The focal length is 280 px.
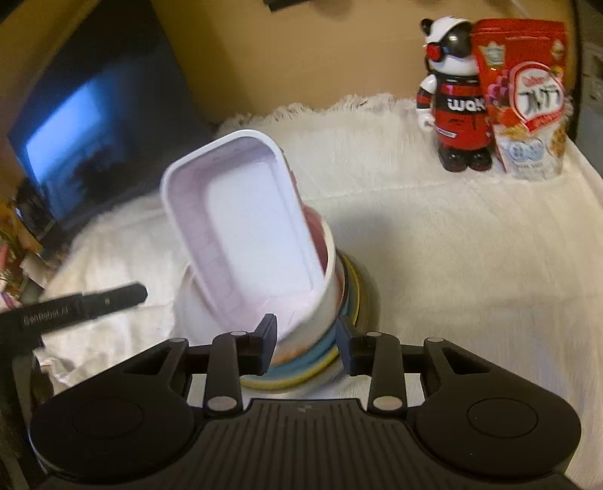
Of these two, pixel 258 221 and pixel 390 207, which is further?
pixel 390 207

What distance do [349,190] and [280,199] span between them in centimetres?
23.5

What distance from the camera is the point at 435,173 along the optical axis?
404mm

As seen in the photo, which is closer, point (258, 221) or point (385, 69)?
point (258, 221)

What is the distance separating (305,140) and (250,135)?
11.86 inches

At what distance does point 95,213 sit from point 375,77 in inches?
29.72

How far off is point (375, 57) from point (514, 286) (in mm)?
406

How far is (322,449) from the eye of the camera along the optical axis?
0.138ft

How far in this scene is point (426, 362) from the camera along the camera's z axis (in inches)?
3.16

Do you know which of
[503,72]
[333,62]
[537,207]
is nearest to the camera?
[503,72]

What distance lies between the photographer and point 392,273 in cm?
32.5

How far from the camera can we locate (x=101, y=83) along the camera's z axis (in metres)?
0.340

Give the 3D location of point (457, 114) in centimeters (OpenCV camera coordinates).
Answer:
(20.8, -19.0, 31.4)

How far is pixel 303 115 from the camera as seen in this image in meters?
0.473

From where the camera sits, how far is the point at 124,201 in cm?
56.9

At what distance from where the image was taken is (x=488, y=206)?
1.084 ft

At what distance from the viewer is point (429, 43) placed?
0.262m

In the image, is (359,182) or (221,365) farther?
(359,182)

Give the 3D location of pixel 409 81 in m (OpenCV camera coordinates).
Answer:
(0.179, -0.296, 0.401)

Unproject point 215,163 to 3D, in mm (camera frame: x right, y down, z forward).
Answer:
(-75, -73, 216)

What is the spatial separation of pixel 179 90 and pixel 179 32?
167 mm

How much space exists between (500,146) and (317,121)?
0.312 meters

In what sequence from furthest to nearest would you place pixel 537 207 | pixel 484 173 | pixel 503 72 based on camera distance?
pixel 484 173
pixel 537 207
pixel 503 72
